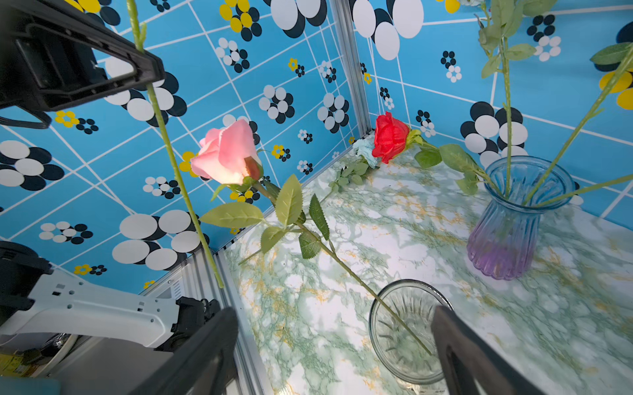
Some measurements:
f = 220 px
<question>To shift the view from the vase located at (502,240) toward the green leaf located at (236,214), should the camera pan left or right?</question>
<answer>Left</answer>
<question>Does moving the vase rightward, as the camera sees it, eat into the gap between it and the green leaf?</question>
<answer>No</answer>
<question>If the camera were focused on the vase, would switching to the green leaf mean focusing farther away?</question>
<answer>No</answer>
